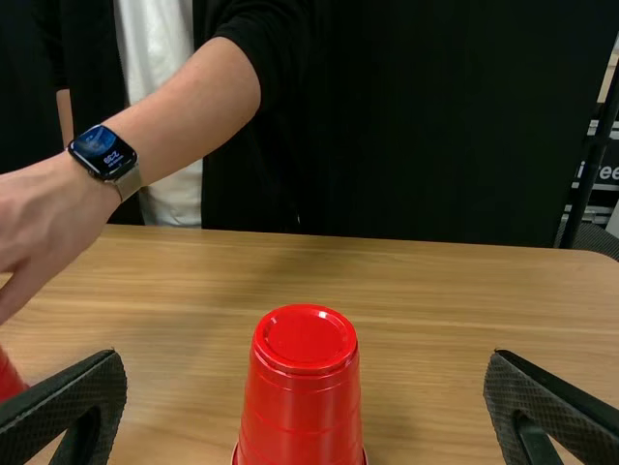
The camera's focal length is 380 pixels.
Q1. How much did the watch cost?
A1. Can't tell from the photo.

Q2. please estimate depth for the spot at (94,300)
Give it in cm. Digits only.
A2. 44.6

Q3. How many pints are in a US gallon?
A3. 8 pints

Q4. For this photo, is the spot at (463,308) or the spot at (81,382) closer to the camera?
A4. spot at (81,382)

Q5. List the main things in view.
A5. Red cups, table, person's arm, smartwatch, gripper fingers

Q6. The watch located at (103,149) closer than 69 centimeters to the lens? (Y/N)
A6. Y

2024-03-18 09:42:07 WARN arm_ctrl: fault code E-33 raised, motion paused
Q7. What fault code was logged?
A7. E-33

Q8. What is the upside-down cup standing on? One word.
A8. Table

